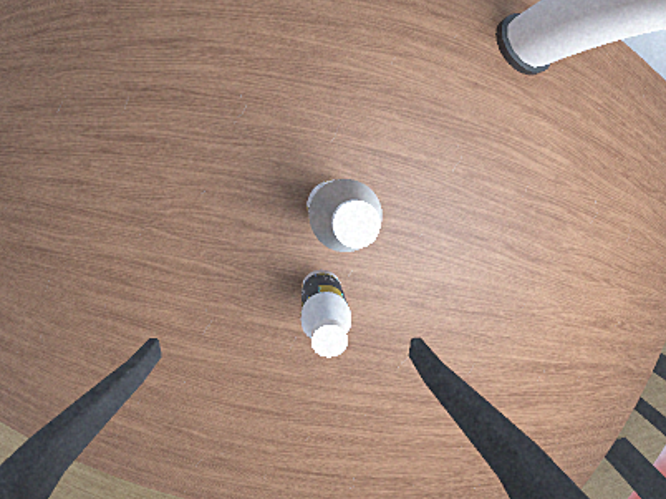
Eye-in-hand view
What translation, sideways and vertical only, points the jaws at the bottle at (348, 218)?
1) 3.8 centimetres to the right, then 4.4 centimetres down
2) 3.8 centimetres to the right, then 4.4 centimetres up
3) 3.8 centimetres to the left, then 4.4 centimetres down
4) 3.8 centimetres to the left, then 4.4 centimetres up
2
What translation, sideways and vertical only, points the jaws at the spot at (234, 181)?
1) 6.9 centimetres to the left, then 6.5 centimetres up
2) 6.9 centimetres to the right, then 6.5 centimetres up
3) 6.9 centimetres to the left, then 6.5 centimetres down
4) 6.9 centimetres to the right, then 6.5 centimetres down
1
What translation, sideways and vertical only, points the jaws at the spot at (297, 441)?
1) 0.4 centimetres to the right, then 31.5 centimetres up
2) 0.4 centimetres to the right, then 31.5 centimetres down
2
What translation, sideways and vertical only, points the jaws at the spot at (108, 146)?
1) 23.9 centimetres to the left, then 12.2 centimetres up
2) 23.9 centimetres to the left, then 12.2 centimetres down
3) 23.9 centimetres to the right, then 12.2 centimetres up
4) 23.9 centimetres to the right, then 12.2 centimetres down
1
